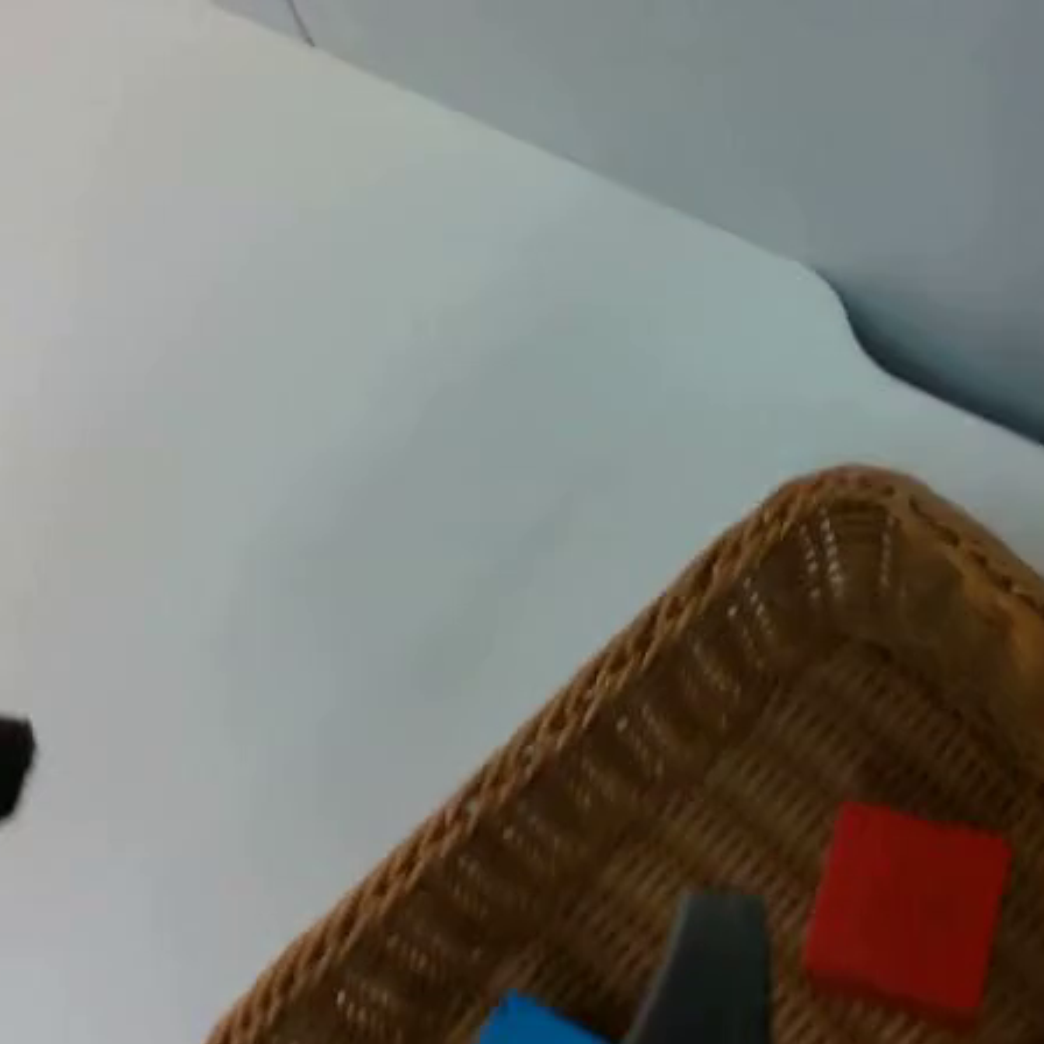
Is the width of the red cube at (x=903, y=930) over 100 millimeters? Reply YES or NO. Answer: NO.
Assuming the basket at (x=856, y=651) stays put, should the red cube at (x=903, y=930) be carried down or up in the picture to reach it? Answer: Up.
Which way does the basket at (x=856, y=651) need to move, left or right, to be horizontally centred in the photo? Answer: Left.
